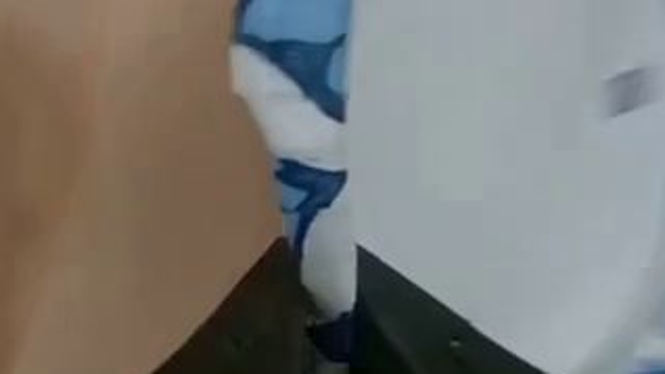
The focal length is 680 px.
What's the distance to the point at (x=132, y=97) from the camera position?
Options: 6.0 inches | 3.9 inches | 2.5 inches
6.0 inches
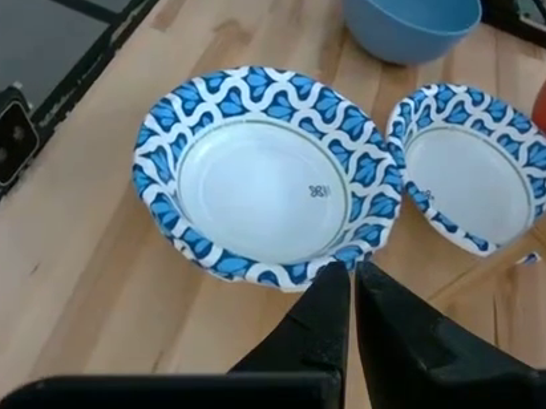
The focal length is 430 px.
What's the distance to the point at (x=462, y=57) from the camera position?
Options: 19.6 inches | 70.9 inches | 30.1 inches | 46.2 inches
19.6 inches
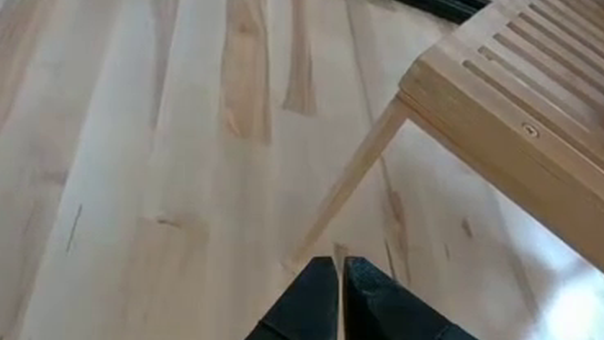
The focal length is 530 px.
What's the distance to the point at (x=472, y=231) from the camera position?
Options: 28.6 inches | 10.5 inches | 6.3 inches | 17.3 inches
17.3 inches
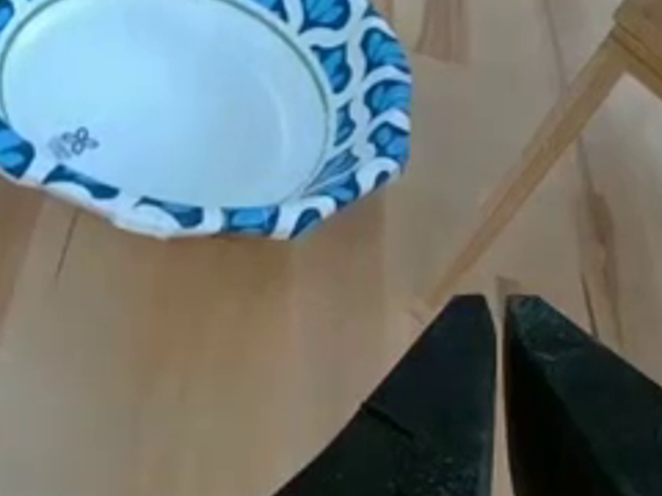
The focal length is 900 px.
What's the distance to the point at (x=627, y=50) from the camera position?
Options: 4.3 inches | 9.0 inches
9.0 inches
